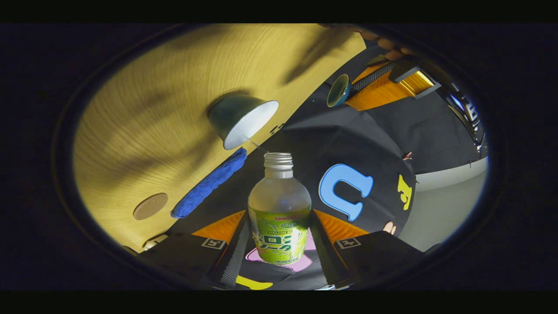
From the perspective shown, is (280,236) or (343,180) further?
(343,180)

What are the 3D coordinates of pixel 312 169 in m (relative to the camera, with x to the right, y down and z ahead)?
(0.147, 0.047, 0.614)

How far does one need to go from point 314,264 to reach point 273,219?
570 millimetres

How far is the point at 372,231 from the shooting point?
53.8cm

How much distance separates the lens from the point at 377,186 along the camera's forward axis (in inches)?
22.04

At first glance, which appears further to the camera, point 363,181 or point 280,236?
point 363,181

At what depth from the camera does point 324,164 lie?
600 mm

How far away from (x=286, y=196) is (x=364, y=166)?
60.7 centimetres

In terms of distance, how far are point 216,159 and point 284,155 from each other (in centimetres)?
19.7

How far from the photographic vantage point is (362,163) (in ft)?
1.88

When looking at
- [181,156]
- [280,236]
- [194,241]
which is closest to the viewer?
[194,241]

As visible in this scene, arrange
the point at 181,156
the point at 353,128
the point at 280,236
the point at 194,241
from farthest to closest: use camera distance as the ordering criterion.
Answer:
the point at 353,128 > the point at 181,156 > the point at 280,236 > the point at 194,241

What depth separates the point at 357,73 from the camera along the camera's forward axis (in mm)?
468

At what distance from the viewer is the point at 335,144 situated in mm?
573

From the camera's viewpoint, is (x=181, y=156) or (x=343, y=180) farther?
(x=343, y=180)

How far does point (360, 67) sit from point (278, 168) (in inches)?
29.18

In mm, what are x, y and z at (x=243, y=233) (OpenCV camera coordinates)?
(-31, 70, 101)

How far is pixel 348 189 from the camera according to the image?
570 millimetres

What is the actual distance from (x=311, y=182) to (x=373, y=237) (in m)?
0.55

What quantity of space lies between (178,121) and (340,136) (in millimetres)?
593

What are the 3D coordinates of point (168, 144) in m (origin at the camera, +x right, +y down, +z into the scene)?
(-0.099, -0.017, 0.093)

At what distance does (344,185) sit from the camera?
0.57 metres

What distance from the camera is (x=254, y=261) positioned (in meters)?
0.41
